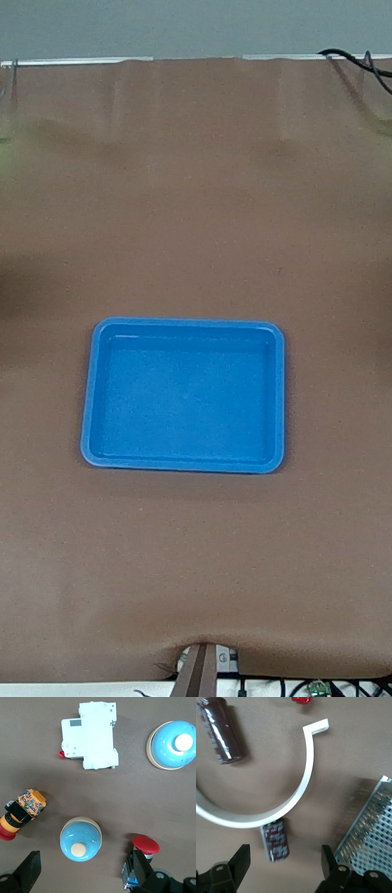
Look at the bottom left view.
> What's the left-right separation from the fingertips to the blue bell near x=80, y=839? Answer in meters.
Around 0.011 meters to the left.
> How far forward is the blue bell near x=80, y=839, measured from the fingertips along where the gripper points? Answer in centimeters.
The blue bell near x=80, y=839: 4.7 centimeters.
